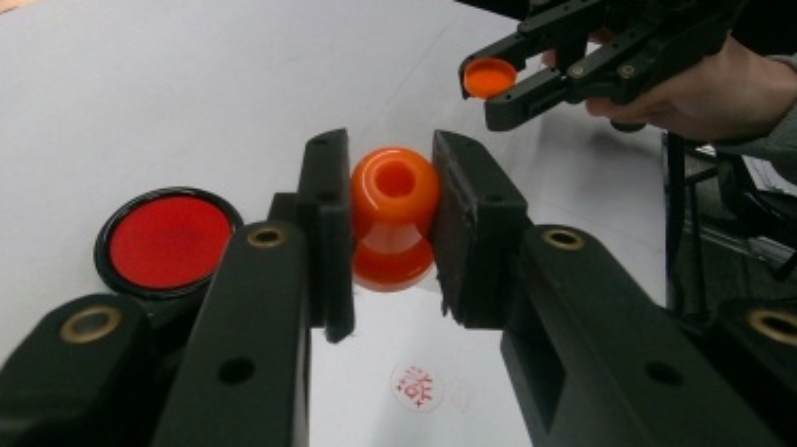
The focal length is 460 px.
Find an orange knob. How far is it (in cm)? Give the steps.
Location: (393, 176)
Edges: (395, 149), (395, 289)
Size in the image = 289 - 149 = 140 px
Real size ≈ 3.2 cm
Depth = focal length × real size / size in the image = 460 × 3.2 / 140 = 10.5 cm
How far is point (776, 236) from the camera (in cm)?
70.0
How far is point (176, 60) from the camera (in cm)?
33.9
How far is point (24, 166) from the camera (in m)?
0.254
